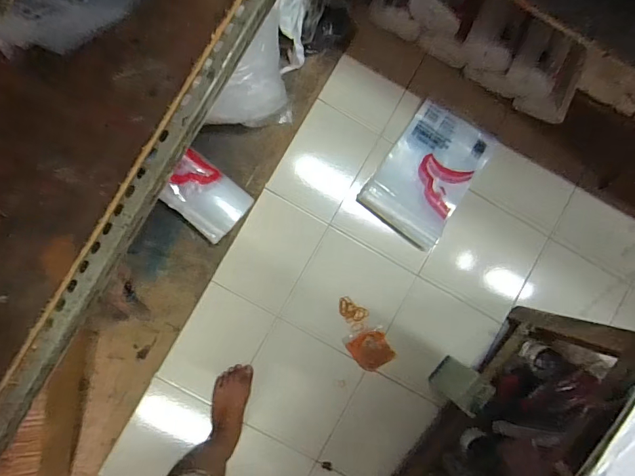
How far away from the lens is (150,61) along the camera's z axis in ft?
1.548

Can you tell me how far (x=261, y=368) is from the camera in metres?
1.193

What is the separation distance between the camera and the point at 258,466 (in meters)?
1.174

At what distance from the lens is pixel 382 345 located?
120.9 centimetres

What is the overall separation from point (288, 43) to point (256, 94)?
0.663 feet

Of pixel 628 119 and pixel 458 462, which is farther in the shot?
pixel 628 119

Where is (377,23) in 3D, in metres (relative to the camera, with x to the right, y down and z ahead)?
(0.175, -0.626, 1.191)

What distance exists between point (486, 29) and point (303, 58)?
1.609 ft

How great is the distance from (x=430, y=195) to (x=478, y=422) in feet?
2.048

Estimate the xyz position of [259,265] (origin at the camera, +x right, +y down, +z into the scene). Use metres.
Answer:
(-0.165, 0.077, 1.162)

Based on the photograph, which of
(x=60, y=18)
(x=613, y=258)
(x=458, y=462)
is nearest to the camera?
(x=60, y=18)

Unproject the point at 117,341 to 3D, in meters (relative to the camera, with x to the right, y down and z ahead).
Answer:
(-0.554, 0.286, 1.133)

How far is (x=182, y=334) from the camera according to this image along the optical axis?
3.800ft

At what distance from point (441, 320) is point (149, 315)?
0.848 meters

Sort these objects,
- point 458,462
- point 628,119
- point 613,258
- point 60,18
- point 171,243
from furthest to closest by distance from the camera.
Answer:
1. point 613,258
2. point 628,119
3. point 171,243
4. point 458,462
5. point 60,18

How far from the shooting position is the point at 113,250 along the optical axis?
0.476m

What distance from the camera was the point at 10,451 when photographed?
33.53 inches

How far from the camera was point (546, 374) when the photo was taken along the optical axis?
3.506ft

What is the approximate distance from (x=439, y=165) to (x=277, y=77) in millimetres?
535

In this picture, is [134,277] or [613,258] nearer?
[134,277]

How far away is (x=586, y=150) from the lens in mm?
1397

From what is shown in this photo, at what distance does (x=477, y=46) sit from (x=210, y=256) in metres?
0.933

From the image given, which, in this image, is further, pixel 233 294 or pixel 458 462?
pixel 233 294
